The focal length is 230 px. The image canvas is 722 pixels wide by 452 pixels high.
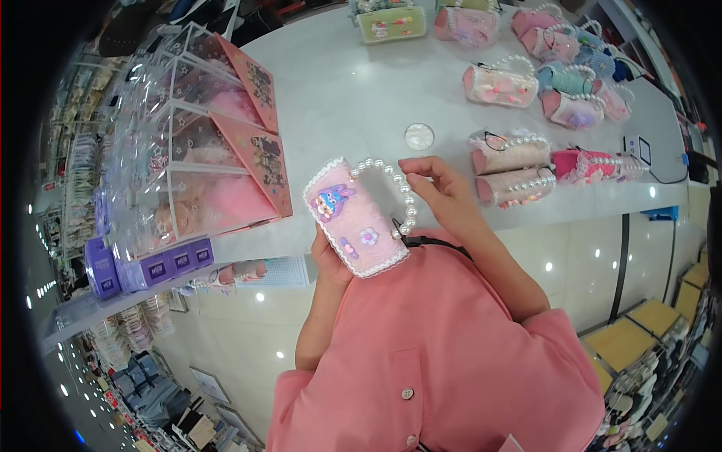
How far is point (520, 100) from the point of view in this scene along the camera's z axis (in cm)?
34.9

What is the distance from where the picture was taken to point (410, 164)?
0.972 ft

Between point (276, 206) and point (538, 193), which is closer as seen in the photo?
point (538, 193)

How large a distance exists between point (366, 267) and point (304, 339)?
21.6cm

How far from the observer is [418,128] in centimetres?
44.3

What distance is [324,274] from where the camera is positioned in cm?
37.2

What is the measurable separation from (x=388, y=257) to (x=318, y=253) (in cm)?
12.6

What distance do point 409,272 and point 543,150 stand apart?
34.5 cm

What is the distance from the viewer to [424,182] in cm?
28.0

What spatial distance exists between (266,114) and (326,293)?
0.417 m

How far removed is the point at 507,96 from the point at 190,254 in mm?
847

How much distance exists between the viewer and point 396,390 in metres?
0.170

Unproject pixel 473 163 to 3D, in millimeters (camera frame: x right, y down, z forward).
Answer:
(209, -165, 434)

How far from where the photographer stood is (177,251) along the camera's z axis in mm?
424

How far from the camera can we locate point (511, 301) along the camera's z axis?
29.8cm

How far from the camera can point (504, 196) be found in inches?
13.89

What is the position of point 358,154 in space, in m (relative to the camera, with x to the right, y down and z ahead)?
(-0.035, -0.186, 0.471)

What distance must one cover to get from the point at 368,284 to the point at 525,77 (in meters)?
0.500

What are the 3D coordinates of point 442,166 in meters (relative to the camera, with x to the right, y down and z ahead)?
(0.088, -0.096, 0.276)
